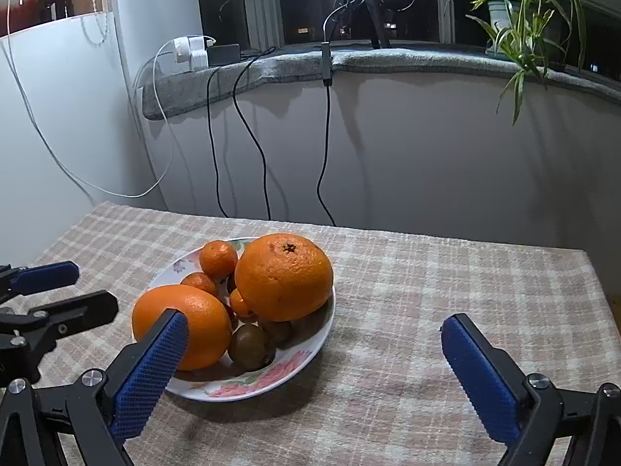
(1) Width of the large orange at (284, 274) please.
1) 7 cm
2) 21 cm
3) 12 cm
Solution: 1
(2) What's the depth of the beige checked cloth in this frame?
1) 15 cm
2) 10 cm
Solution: 1
